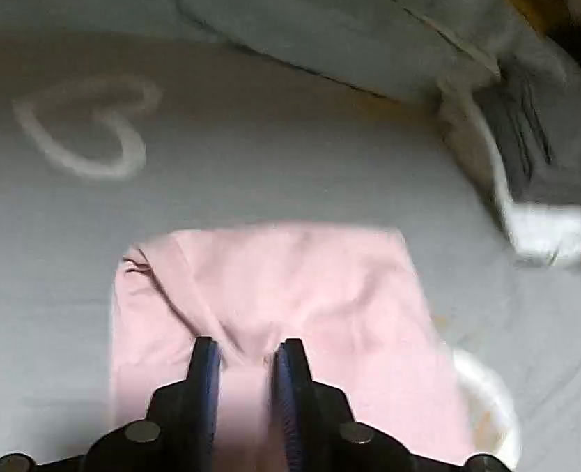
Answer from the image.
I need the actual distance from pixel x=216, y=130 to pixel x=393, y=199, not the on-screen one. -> Roughly 14.6 cm
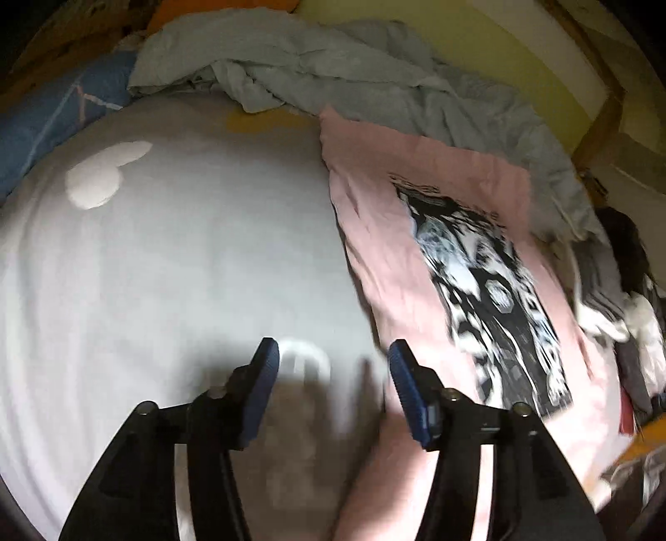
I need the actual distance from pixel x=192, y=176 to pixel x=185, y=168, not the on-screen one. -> Roughly 1.8 cm
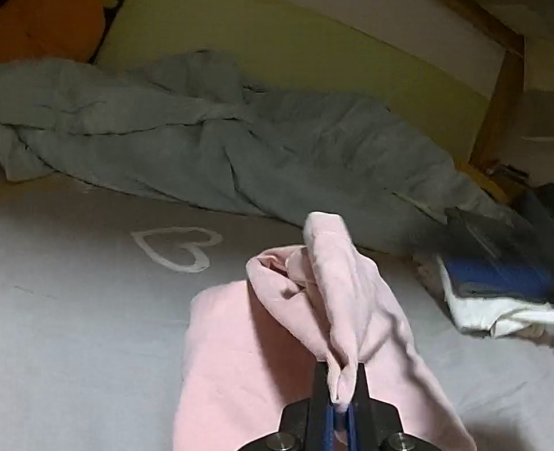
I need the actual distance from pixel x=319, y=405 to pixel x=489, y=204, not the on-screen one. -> Roughly 77.3 cm
